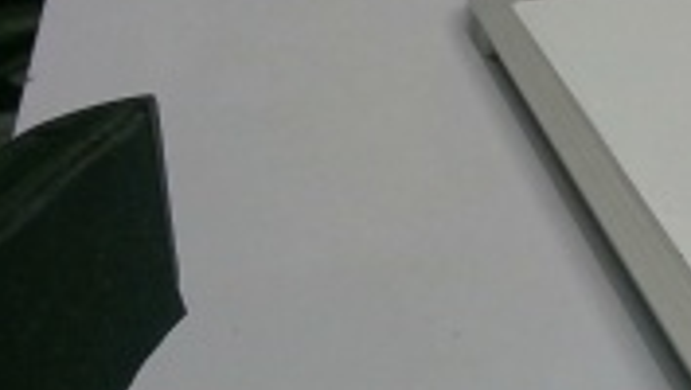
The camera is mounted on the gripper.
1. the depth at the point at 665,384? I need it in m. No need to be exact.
roughly 0.21 m
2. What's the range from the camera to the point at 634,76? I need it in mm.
roughly 289 mm
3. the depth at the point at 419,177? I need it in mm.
roughly 275 mm
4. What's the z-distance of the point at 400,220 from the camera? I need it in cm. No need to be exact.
roughly 26 cm
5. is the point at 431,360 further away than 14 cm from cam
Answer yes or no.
yes
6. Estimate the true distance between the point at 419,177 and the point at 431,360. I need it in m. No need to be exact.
roughly 0.07 m
